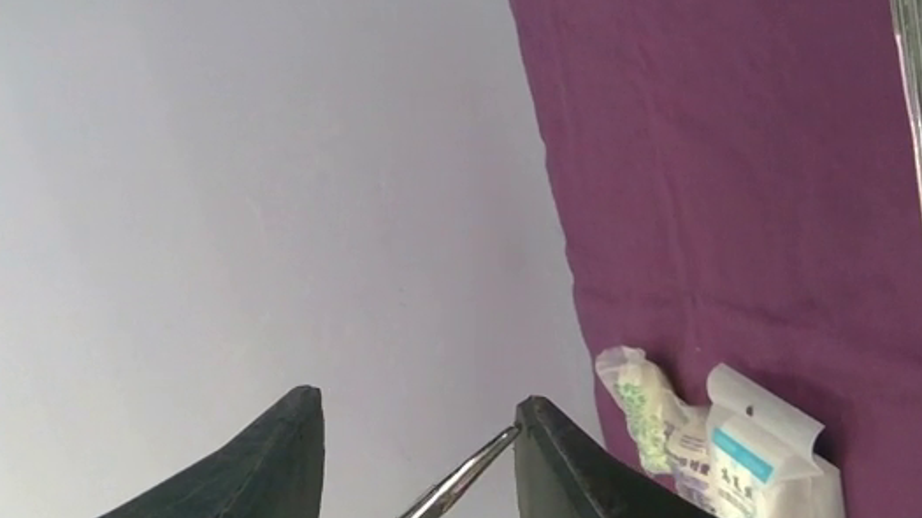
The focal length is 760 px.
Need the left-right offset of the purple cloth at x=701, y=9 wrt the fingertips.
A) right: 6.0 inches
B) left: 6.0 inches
A
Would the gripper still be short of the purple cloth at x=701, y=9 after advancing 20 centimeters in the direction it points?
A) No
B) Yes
B
